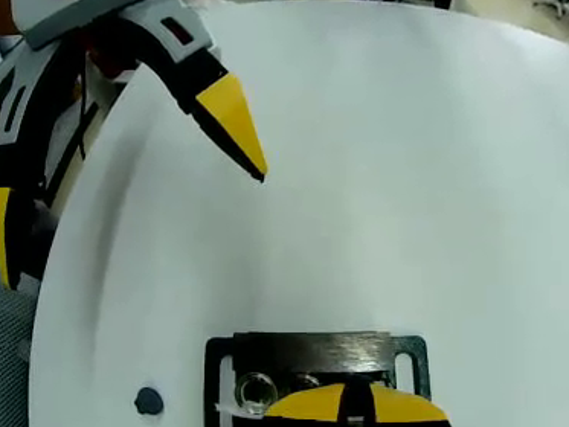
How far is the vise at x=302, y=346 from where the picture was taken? about 148 mm
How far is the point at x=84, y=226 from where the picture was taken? about 261 mm
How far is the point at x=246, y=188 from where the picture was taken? about 257 mm
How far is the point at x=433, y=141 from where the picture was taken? about 265 mm
